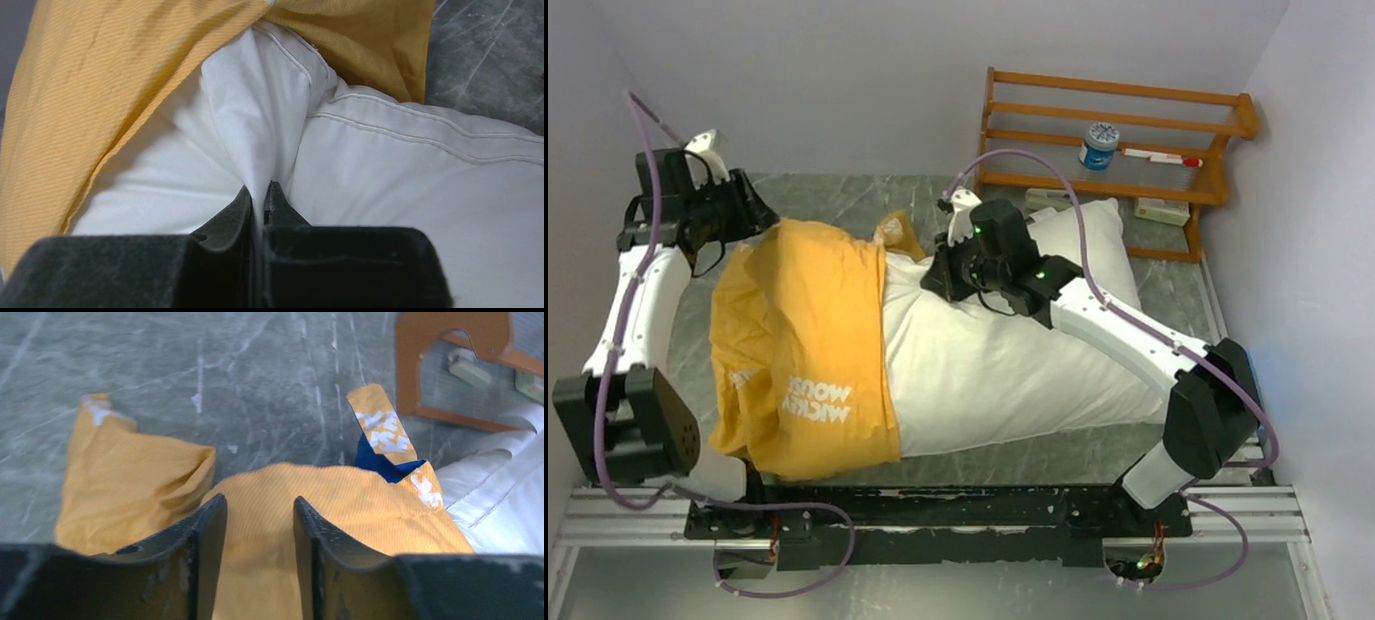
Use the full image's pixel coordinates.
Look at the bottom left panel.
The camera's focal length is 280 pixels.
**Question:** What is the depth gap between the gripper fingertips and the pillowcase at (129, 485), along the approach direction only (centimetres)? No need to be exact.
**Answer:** 8 cm from the fingertips.

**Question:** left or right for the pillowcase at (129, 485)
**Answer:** That's left.

